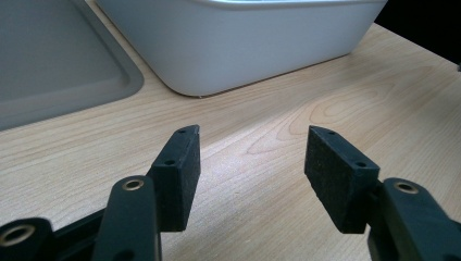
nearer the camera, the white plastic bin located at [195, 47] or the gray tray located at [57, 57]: The white plastic bin
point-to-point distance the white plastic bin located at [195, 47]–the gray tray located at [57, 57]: 4.7 in
